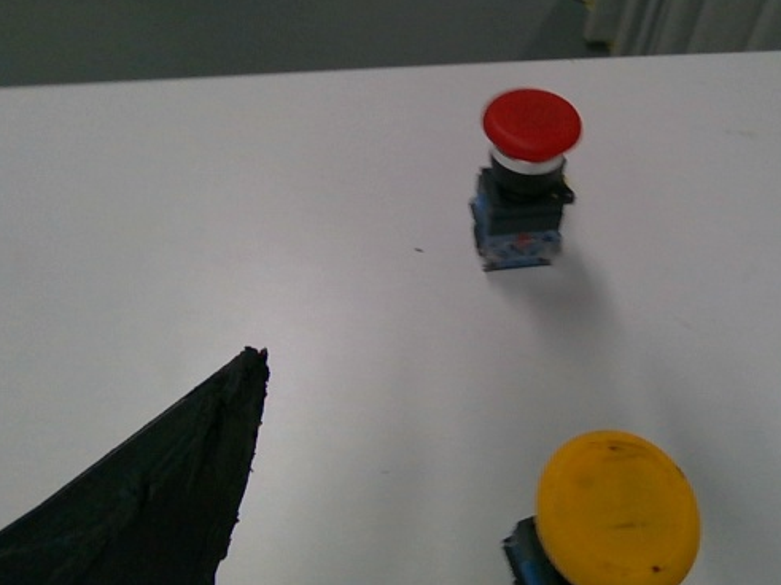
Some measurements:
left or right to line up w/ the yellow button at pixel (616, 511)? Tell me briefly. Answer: The yellow button at pixel (616, 511)? right.
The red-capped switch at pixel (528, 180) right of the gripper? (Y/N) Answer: Y
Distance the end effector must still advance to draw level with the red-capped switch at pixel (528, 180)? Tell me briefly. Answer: Approximately 14.4 cm.
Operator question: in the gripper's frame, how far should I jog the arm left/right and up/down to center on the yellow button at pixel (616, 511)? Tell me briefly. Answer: Shift 2.6 cm to the right and 5.8 cm down.
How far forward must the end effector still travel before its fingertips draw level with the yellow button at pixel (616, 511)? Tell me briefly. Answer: About 1.5 cm, forward only.
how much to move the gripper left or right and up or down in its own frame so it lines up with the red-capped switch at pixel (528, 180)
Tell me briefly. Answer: Go 1.5 cm to the right and 3.7 cm down.
